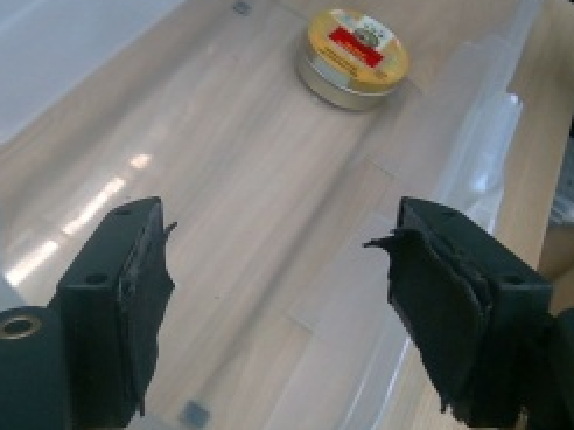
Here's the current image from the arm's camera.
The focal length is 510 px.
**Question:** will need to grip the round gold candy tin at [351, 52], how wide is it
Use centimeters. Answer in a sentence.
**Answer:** In reality, the round gold candy tin at [351, 52] is 6.2 cm wide.

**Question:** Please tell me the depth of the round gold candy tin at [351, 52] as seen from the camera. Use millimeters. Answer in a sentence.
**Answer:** Along the camera's viewing axis, the round gold candy tin at [351, 52] is 316 mm out.

